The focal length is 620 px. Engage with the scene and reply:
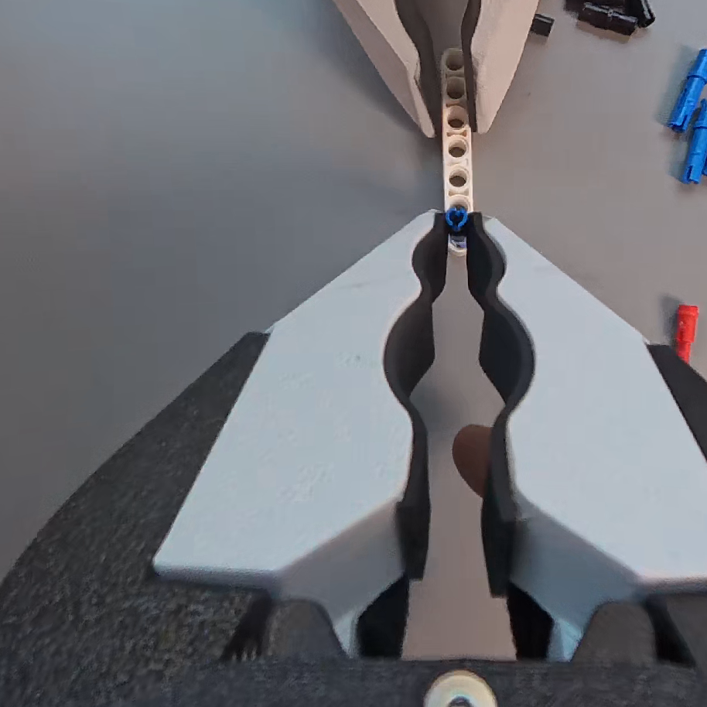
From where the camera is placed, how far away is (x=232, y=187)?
17.4 cm

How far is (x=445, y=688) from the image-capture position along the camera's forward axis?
0.180 ft

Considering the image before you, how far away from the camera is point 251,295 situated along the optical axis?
173 mm

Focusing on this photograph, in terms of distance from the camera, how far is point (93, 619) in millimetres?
69

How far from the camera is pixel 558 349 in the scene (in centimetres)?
9.0

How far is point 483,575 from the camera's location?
0.538ft
